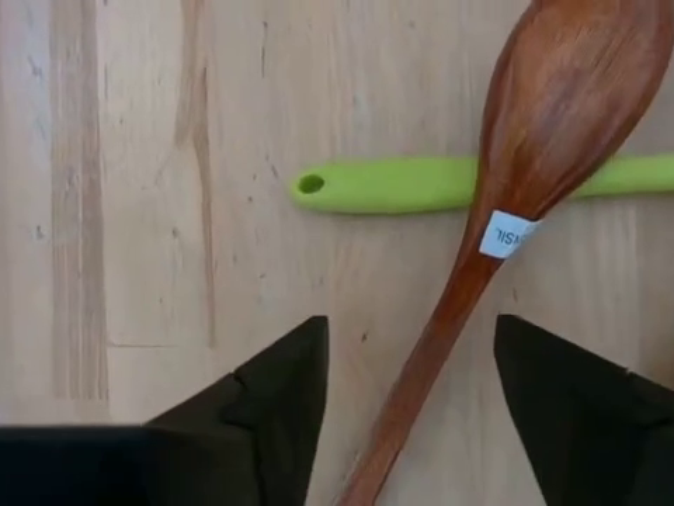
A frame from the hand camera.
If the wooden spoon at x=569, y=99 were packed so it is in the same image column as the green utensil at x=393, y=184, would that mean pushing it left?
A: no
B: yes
B
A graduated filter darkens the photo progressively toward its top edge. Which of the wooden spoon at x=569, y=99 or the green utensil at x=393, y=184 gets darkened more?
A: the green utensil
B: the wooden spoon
B
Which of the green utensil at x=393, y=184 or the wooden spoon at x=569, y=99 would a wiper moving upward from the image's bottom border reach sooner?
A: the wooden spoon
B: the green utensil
B
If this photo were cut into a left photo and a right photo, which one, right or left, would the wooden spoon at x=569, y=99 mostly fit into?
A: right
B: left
A
